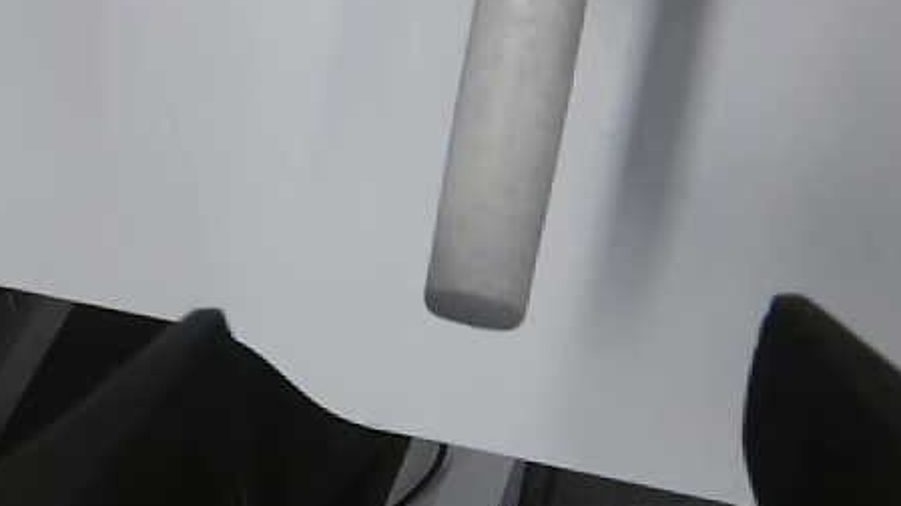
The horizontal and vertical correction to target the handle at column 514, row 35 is 0.00 meters right and 0.03 meters up.
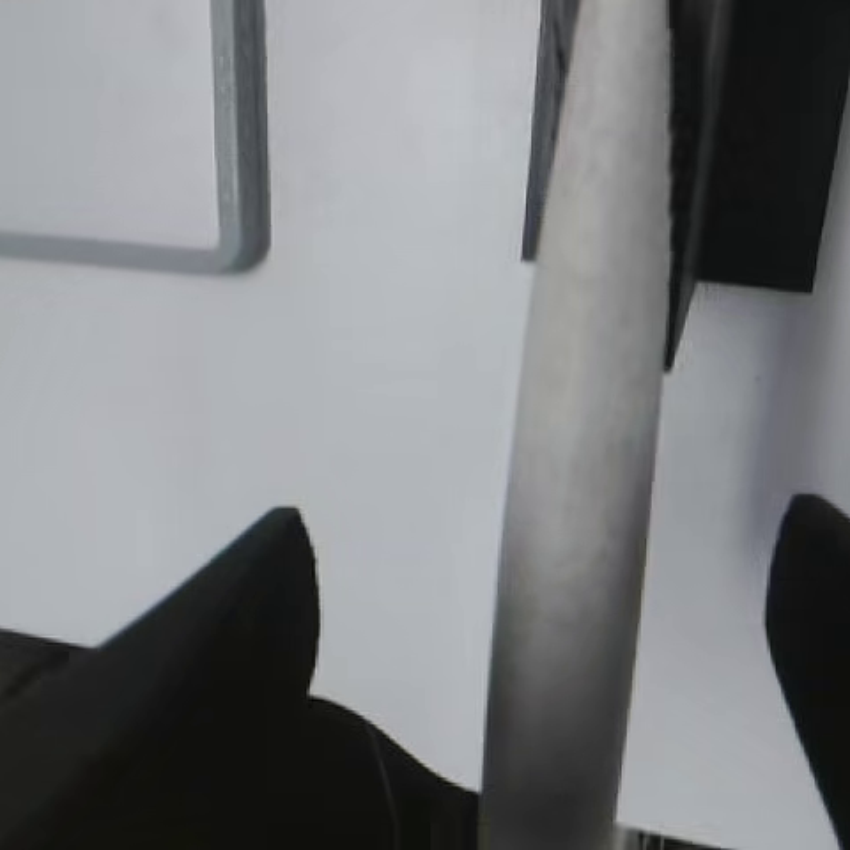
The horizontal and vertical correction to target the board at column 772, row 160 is 0.06 meters right and 0.04 meters up.
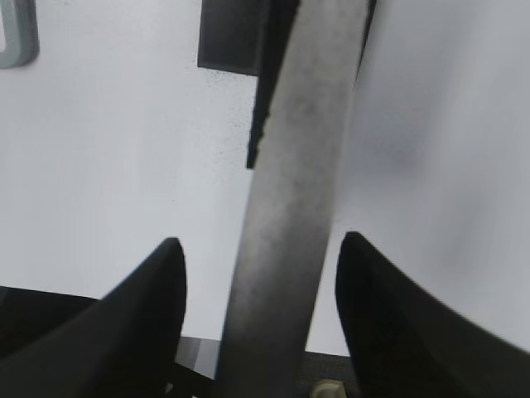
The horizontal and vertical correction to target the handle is 0.00 meters right and 0.04 meters up.
